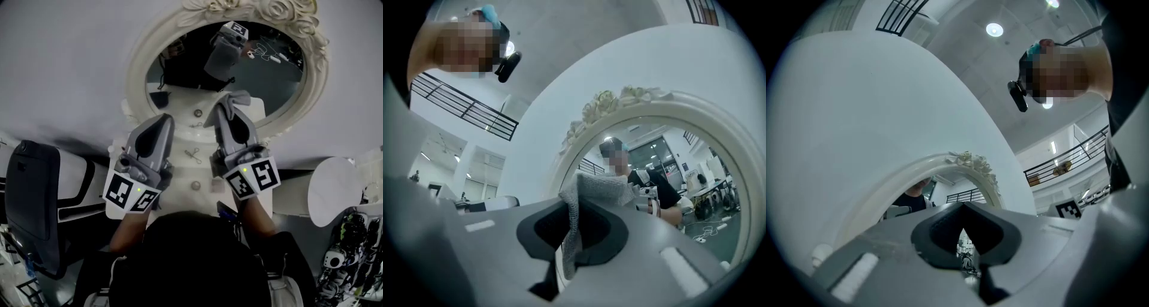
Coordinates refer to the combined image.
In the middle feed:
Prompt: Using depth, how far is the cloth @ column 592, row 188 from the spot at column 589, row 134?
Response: 160 mm

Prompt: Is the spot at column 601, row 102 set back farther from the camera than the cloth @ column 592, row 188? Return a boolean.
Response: True

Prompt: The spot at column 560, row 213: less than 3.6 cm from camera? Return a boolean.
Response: False

